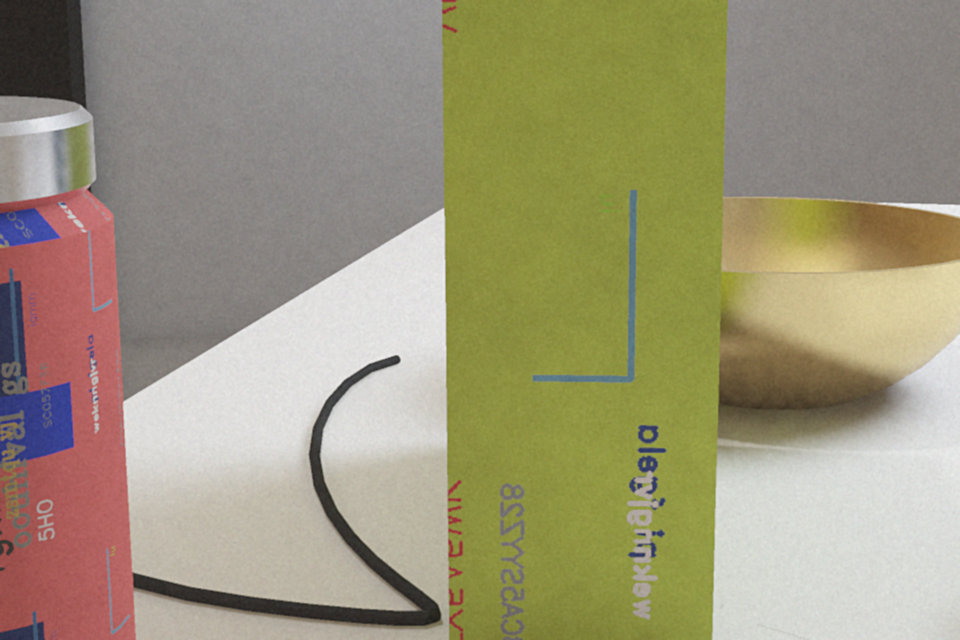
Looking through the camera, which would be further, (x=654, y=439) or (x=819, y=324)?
(x=819, y=324)

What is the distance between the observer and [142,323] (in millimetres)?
3710

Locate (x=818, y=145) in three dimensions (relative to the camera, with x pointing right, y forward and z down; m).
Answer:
(0.746, 3.845, -0.385)

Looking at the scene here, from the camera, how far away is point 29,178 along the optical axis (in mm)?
294

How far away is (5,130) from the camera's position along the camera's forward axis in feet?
0.95

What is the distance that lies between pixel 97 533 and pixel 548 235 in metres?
0.14

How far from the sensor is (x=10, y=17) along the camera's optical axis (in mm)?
3441

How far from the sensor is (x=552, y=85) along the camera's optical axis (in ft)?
1.31

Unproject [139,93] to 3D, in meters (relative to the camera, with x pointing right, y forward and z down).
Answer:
(-0.704, 3.605, -0.468)

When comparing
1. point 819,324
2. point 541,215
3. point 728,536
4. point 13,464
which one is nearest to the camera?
point 13,464

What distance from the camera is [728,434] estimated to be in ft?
2.01

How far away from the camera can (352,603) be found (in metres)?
0.46

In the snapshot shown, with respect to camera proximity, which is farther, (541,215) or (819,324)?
(819,324)

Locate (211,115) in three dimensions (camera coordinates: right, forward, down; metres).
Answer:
(-0.560, 3.637, -0.426)

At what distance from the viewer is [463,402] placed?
0.42 meters

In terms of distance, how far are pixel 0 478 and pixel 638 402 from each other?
16.7 cm

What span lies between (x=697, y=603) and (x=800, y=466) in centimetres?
16.3

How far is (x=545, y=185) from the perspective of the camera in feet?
1.32

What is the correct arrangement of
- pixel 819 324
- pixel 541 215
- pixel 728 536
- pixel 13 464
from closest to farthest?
1. pixel 13 464
2. pixel 541 215
3. pixel 728 536
4. pixel 819 324

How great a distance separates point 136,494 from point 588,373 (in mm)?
198

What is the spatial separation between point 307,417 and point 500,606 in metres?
0.22

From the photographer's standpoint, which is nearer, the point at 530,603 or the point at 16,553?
the point at 16,553

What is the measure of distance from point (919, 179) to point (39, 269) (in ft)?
12.36
